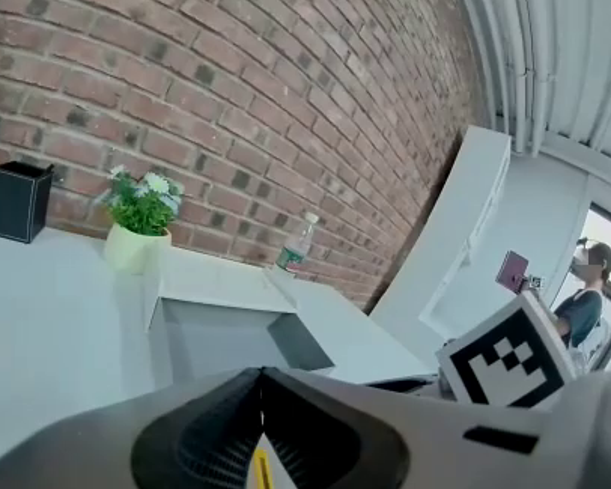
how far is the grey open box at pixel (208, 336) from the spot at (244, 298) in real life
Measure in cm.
Approx. 7.8 centimetres

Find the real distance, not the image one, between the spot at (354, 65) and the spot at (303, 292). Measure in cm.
Approx. 71.9 centimetres

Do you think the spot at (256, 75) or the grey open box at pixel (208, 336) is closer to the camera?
The grey open box at pixel (208, 336)

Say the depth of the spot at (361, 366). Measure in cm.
Approx. 46.4 centimetres

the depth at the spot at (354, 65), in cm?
Approx. 60.0 centimetres

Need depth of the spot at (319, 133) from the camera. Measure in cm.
Approx. 62.8 centimetres

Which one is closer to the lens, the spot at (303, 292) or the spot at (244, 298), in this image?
The spot at (244, 298)

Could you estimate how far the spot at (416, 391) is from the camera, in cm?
Approx. 15.8 centimetres

